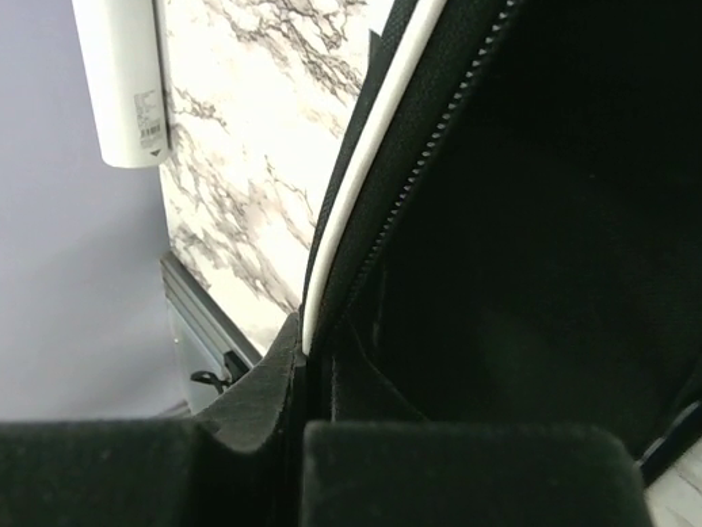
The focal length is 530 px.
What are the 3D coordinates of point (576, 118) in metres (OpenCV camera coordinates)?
(0.073, -0.047, 0.172)

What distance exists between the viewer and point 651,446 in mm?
206

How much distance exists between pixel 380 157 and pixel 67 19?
21.96 inches

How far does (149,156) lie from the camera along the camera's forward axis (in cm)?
52.5

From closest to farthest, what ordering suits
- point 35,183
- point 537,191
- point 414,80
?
point 414,80 < point 537,191 < point 35,183

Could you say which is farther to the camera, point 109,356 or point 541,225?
point 109,356

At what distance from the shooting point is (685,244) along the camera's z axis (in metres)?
0.17

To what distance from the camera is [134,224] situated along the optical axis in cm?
66.2

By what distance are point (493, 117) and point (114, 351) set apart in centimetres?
69.6

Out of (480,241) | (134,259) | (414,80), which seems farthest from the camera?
(134,259)

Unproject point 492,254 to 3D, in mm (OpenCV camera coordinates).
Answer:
(56, -4, 211)

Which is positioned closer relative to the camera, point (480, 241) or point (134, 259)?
point (480, 241)

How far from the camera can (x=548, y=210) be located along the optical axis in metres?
0.19

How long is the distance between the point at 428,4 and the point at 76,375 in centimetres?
78.3

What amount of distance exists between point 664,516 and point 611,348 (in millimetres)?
81

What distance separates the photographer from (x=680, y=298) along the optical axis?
6.84 inches

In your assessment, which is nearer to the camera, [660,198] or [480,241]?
[660,198]

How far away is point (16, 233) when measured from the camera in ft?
1.91

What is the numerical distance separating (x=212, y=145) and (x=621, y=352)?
1.231 feet

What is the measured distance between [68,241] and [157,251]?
4.48 inches

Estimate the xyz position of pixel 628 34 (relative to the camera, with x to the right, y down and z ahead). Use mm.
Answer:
(81, -67, 154)

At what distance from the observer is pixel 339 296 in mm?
97

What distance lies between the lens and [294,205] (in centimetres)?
38.1
